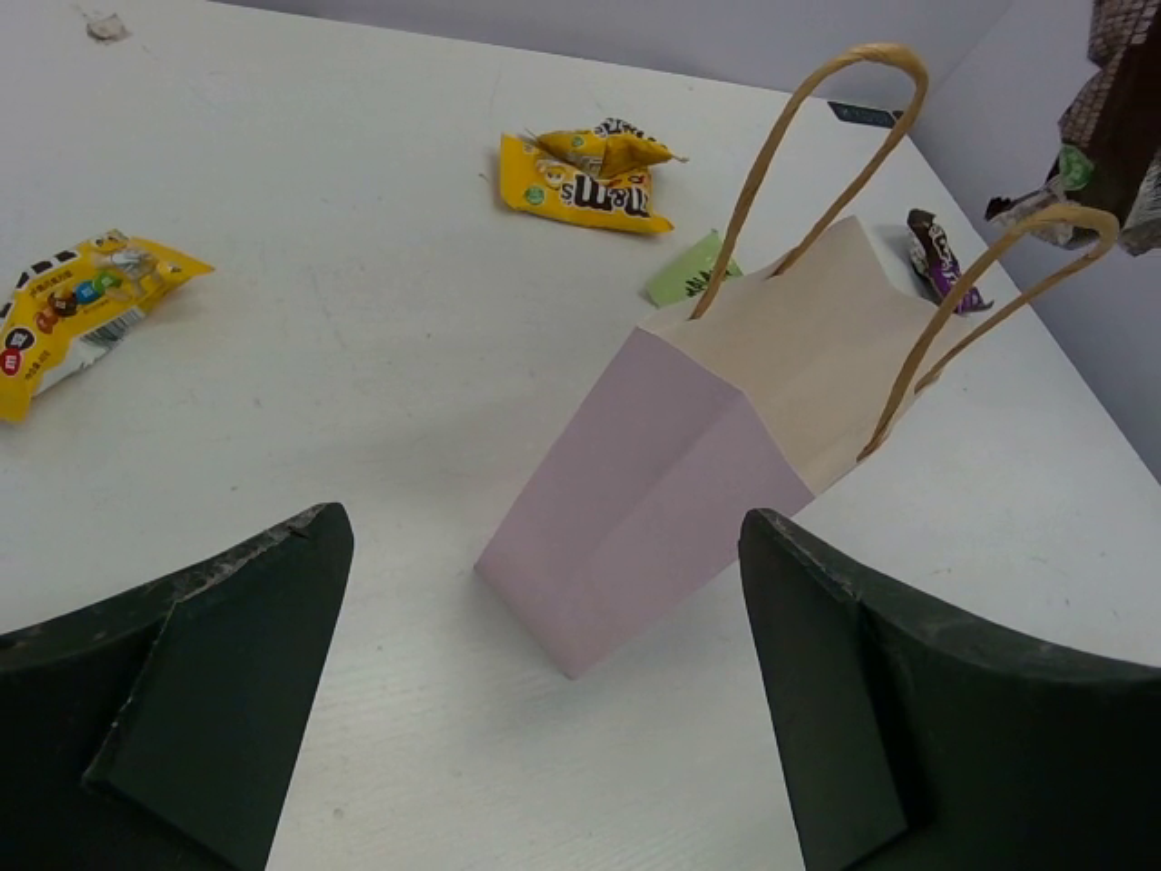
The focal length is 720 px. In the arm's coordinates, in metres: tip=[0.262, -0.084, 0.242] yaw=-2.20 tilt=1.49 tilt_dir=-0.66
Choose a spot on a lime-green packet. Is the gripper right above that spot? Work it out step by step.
Lime-green packet: at (682, 280)
Where the gripper would land: (373, 738)
Gap right in the picture ≈ 0.181 m
Gap up in the picture ≈ 0.348 m
Picture right, in the arm's axes = (cos(yaw), sin(yaw)) = (cos(-2.20), sin(-2.20)) = (-0.589, -0.808)
Picture up, in the arm's axes = (-sin(yaw), cos(yaw)) = (0.808, -0.589)
Move = gap right × picture right + gap up × picture up = 0.181 × (-0.589, -0.808) + 0.348 × (0.808, -0.589) = (0.175, -0.351) m
New position = tip + move = (0.262, -0.084) + (0.175, -0.351) = (0.437, -0.435) m
Length of the move = √(0.175² + (-0.351)²) = 0.392 m
Lined up (within 0.02 m)? 0.392 ≥ 0.02, so no
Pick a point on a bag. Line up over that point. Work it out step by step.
Bag: at (735, 403)
Where the gripper would land: (373, 738)
Gap right in the picture ≈ 0.072 m
Gap up in the picture ≈ 0.068 m
Picture right, in the arm's axes = (cos(yaw), sin(yaw)) = (cos(-2.20), sin(-2.20)) = (-0.589, -0.808)
Picture up, in the arm's axes = (-sin(yaw), cos(yaw)) = (0.808, -0.589)
Move = gap right × picture right + gap up × picture up = 0.072 × (-0.589, -0.808) + 0.068 × (0.808, -0.589) = (0.013, -0.098) m
New position = tip + move = (0.262, -0.084) + (0.013, -0.098) = (0.275, -0.182) m
Length of the move = √(0.013² + (-0.098)²) = 0.099 m
Lined up to begin with (within 0.02 m)? 0.099 ≥ 0.02, so no
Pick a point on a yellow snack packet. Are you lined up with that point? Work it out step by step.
Yellow snack packet: at (75, 303)
Where the gripper would land: (373, 738)
Gap right in the picture ≈ -0.183 m
Gap up in the picture ≈ 0.183 m
Picture right, in the arm's axes = (cos(yaw), sin(yaw)) = (cos(-2.20), sin(-2.20)) = (-0.589, -0.808)
Picture up, in the arm's axes = (-sin(yaw), cos(yaw)) = (0.808, -0.589)
Move = gap right × picture right + gap up × picture up = -0.183 × (-0.589, -0.808) + 0.183 × (0.808, -0.589) = (0.256, 0.040) m
New position = tip + move = (0.262, -0.084) + (0.256, 0.040) = (0.518, -0.044) m
Length of the move = √(0.256² + 0.040²) = 0.259 m
Lined up (within 0.02 m)? 0.259 ≥ 0.02, so no
